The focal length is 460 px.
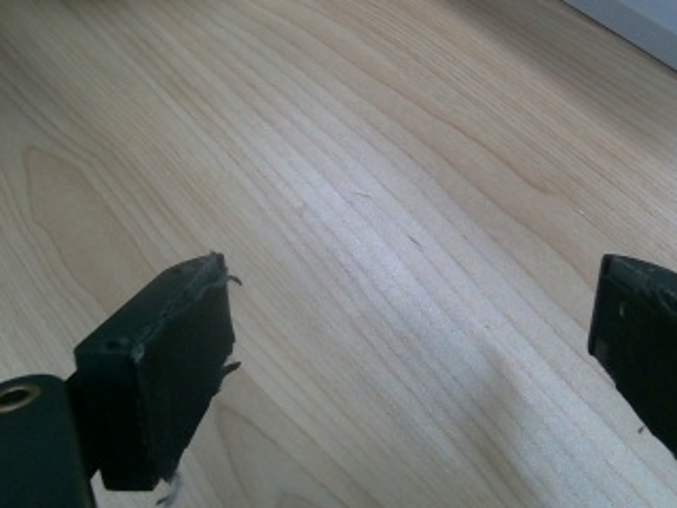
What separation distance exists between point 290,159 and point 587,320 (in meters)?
0.12

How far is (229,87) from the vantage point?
0.19 m

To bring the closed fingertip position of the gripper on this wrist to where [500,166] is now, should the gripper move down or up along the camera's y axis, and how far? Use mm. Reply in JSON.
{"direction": "up", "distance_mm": 38}

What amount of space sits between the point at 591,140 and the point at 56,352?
0.649 ft

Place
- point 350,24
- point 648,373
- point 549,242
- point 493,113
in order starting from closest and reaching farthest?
point 648,373
point 549,242
point 493,113
point 350,24

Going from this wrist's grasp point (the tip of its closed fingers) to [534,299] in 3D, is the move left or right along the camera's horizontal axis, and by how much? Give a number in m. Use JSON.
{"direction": "right", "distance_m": 0.045}

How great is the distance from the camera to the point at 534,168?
0.531 feet

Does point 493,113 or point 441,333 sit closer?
point 441,333

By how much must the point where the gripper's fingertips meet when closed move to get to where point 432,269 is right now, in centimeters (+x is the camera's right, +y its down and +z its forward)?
(1.4, -0.1, 3.9)

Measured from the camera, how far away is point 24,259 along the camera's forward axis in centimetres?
16.6

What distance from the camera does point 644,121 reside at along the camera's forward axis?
0.17 m

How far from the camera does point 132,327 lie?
0.225 ft

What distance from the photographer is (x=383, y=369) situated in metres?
0.14

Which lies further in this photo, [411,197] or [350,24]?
[350,24]

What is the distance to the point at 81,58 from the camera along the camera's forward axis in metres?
0.20

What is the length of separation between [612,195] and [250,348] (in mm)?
134

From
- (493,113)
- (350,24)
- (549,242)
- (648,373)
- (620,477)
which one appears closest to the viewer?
(648,373)

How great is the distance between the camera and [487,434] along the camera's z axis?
5.09 inches

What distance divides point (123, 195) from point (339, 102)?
87 mm

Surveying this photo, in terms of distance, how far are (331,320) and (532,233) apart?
0.07m

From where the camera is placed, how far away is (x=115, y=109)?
18.9 cm

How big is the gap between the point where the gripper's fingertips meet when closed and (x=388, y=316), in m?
0.04

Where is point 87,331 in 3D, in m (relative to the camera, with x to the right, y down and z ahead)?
(-0.080, 0.025, 0.153)

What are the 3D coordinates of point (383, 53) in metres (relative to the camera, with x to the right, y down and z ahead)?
(0.019, -0.083, 0.189)

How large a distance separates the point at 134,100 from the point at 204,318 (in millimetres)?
141

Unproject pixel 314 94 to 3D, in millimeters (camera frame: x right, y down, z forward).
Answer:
(-9, -63, 184)

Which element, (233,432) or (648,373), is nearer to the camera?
(648,373)
